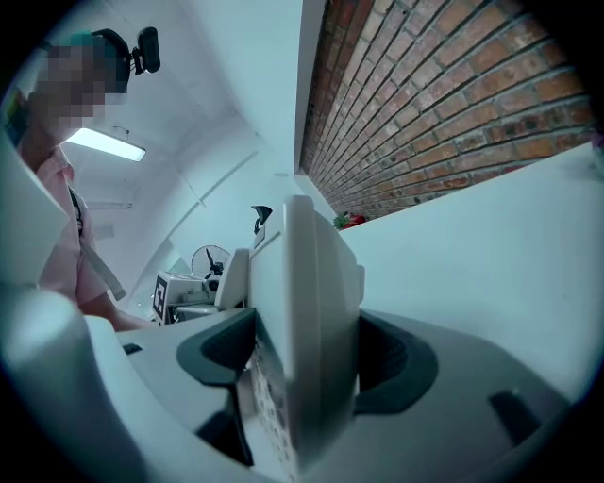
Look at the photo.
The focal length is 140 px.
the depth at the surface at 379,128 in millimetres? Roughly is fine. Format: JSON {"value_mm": 486}
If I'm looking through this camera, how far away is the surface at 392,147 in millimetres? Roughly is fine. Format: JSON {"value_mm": 506}
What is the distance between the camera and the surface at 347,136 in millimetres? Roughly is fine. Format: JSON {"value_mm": 699}
